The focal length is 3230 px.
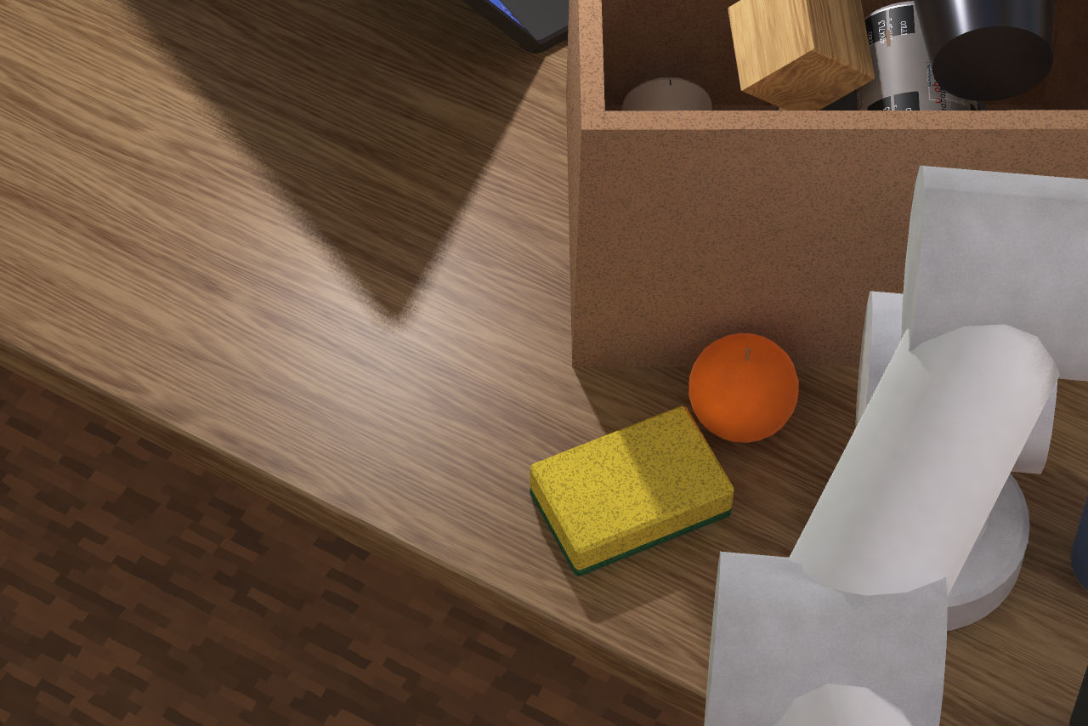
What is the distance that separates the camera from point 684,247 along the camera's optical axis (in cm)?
175.2

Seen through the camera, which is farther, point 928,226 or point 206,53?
point 206,53

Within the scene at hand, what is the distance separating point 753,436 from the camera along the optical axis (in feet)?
5.883

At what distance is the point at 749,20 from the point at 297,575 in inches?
33.48

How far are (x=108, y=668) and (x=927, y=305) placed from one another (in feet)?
4.072

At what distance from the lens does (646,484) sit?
1772mm

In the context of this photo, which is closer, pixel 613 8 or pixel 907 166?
pixel 907 166

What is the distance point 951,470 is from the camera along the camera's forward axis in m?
1.328

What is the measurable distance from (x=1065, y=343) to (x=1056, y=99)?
0.595 metres

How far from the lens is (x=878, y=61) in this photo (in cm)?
178.4

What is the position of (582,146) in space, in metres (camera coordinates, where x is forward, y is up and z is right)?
(1.677, 0.112, 0.020)

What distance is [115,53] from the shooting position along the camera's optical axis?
6.464 ft

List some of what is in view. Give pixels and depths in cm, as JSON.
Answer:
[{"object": "cube", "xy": [801, 50], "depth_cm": 174.7}]

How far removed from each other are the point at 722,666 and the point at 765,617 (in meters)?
0.027

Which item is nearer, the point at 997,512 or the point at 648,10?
the point at 997,512

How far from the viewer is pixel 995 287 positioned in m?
1.329

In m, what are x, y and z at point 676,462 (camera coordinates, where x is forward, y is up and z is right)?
(1.780, -0.055, 0.073)

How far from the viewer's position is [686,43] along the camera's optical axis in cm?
190.3
